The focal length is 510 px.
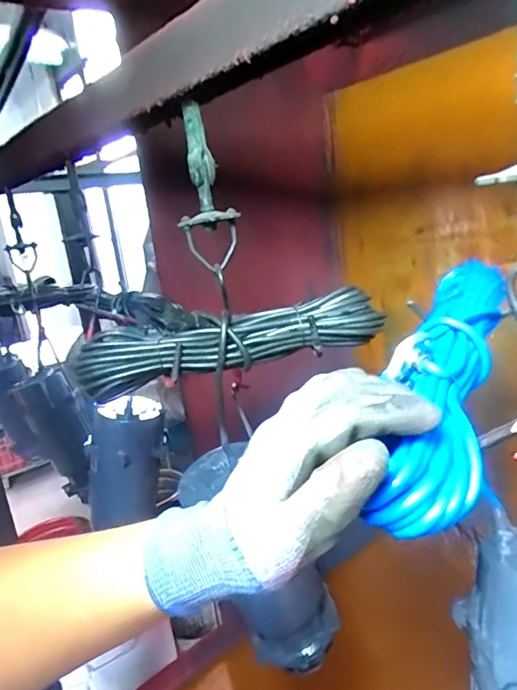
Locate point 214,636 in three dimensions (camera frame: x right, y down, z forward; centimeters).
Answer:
(-11.9, 79.3, 139.1)

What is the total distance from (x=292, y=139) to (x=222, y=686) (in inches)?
60.84

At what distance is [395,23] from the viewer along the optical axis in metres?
1.341

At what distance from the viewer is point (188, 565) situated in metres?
0.290

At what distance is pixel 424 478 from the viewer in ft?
0.941

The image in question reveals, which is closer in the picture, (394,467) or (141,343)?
(394,467)

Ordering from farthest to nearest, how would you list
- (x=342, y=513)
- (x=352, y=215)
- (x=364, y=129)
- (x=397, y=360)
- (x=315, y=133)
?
(x=315, y=133)
(x=352, y=215)
(x=364, y=129)
(x=397, y=360)
(x=342, y=513)

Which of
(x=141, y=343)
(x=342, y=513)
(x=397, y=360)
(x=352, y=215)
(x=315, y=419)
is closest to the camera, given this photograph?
(x=342, y=513)

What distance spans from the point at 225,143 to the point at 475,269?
1.048 metres

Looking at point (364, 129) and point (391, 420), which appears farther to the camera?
point (364, 129)

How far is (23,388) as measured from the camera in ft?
4.128

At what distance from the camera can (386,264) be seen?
4.520 feet

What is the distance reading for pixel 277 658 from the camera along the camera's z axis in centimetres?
78.2

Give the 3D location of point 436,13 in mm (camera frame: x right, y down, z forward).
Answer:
(482, -898, 1384)

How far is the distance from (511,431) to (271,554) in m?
0.163

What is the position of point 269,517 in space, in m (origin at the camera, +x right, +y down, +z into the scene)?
(0.006, 0.093, 0.274)

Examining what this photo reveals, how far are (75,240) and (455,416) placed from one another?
31.64 inches

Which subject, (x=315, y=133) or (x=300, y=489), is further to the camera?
(x=315, y=133)

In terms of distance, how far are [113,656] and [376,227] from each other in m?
1.415

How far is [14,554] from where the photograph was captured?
1.087ft

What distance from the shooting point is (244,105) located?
1.276 m

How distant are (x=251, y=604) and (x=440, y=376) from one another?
61.7 cm

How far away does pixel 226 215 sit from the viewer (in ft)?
2.052
